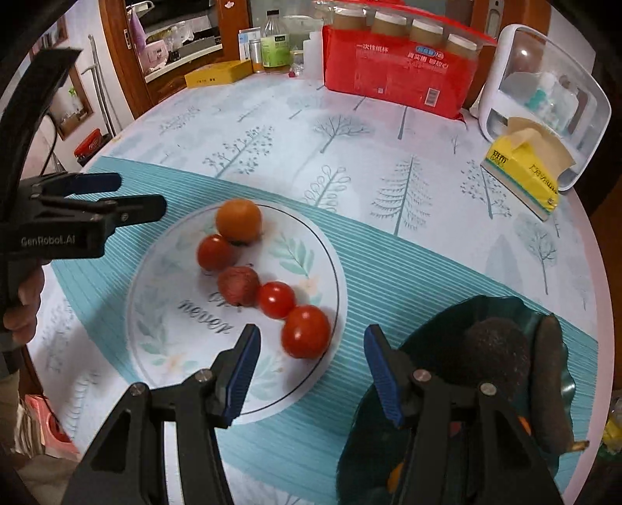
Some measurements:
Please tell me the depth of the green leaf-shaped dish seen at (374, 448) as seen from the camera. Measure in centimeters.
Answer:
11.2
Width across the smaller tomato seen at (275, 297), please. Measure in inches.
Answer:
1.0
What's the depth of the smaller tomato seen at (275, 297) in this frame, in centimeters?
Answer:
15.7
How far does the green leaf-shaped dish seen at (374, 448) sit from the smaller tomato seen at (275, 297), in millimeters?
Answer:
120
